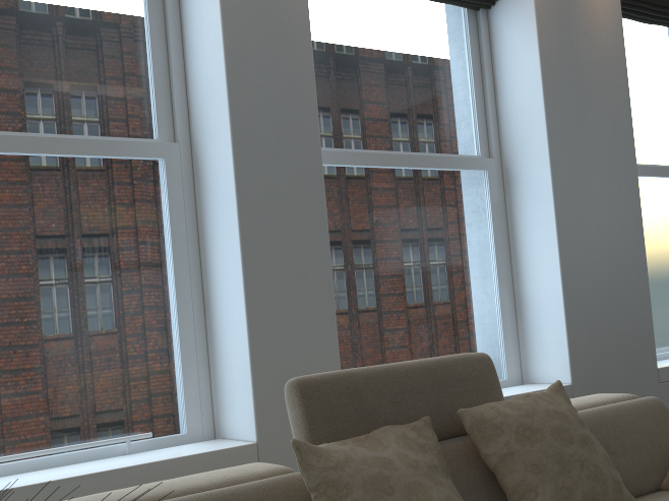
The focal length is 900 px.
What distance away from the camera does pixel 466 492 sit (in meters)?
2.65

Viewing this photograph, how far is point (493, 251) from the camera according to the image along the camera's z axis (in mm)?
4553

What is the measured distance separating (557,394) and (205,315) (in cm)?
142

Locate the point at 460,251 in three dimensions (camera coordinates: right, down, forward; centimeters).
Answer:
(62, 1, 442)

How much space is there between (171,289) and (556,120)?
82.8 inches

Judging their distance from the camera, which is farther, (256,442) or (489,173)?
(489,173)

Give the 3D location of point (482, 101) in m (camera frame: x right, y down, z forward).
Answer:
(0.77, -0.78, 4.66)

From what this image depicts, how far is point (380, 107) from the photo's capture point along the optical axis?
169 inches

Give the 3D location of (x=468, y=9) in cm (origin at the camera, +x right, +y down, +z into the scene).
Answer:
(69, -125, 467)

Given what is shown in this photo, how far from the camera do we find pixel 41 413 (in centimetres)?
322

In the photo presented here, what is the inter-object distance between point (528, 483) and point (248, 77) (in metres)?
1.81

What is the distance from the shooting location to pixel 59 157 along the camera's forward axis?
11.0ft

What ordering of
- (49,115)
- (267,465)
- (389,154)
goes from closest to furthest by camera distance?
(267,465), (49,115), (389,154)

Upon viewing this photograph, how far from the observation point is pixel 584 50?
15.1 ft

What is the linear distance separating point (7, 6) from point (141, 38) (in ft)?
1.64

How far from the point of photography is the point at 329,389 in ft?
8.60

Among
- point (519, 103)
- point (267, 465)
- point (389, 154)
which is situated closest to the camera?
point (267, 465)

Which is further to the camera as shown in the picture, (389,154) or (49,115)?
(389,154)

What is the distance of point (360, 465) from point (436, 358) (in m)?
0.63

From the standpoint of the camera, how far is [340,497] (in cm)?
230

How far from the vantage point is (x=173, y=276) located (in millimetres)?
3551

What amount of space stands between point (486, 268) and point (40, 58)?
2.29m

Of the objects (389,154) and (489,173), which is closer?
(389,154)
